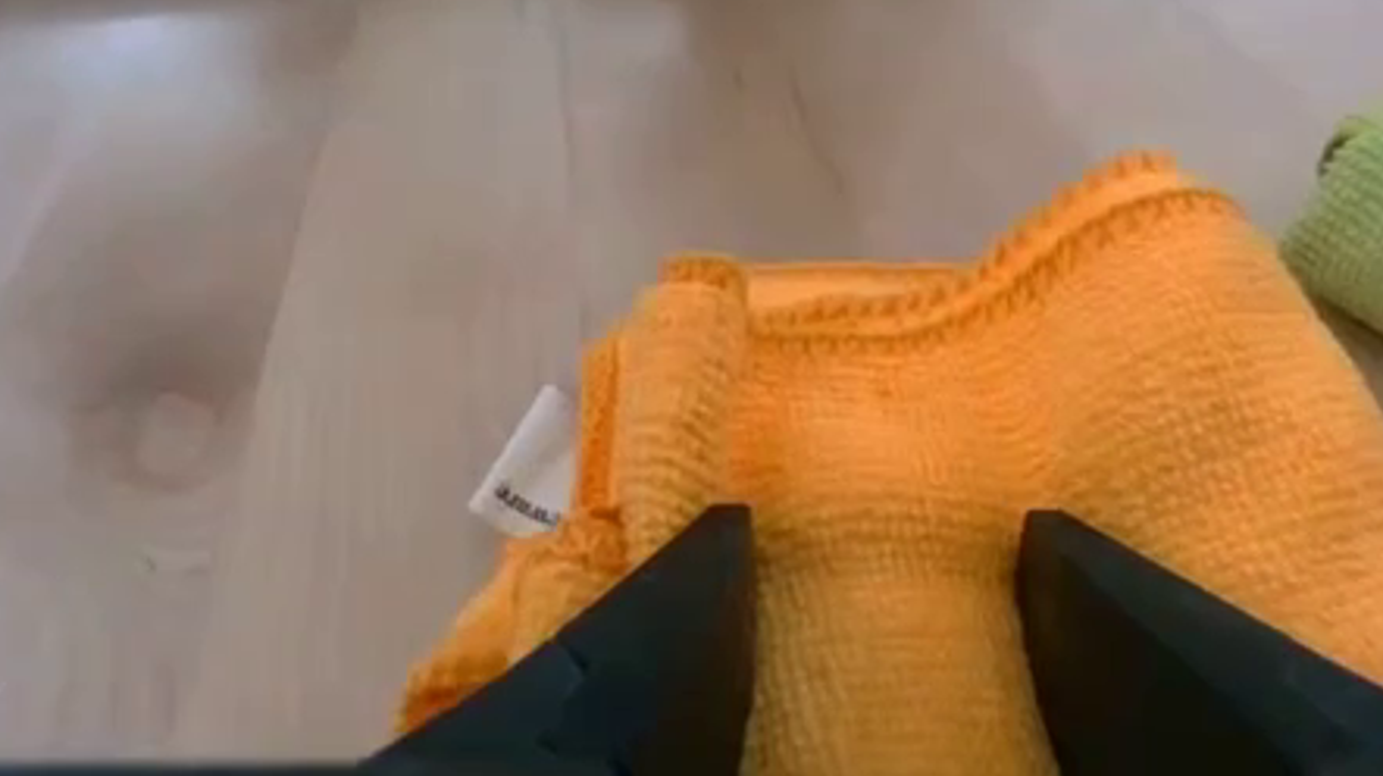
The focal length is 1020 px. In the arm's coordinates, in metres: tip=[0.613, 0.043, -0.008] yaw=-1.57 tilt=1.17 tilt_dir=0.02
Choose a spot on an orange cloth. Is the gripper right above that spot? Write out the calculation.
Orange cloth: pixel (1102, 377)
Spot straight below the gripper: (906, 570)
Gap right in the picture ≈ 0.023 m
Gap up in the picture ≈ 0.018 m
Picture right, in the arm's axes = (cos(yaw), sin(yaw)) = (cos(-1.57), sin(-1.57)) = (0.001, -1.000)
Picture up, in the arm's axes = (-sin(yaw), cos(yaw)) = (1.000, 0.001)
Move = gap right · picture right + gap up · picture up = 0.023 · (0.001, -1.000) + 0.018 · (1.000, 0.001) = (0.018, -0.023) m
Goal = tip + move = (0.613, 0.043) + (0.018, -0.023) = (0.631, 0.020) m
Distance to move = √(0.018² + (-0.023)²) = 0.029 m
Lined up (within 0.02 m)? 0.029 ≥ 0.02, so no
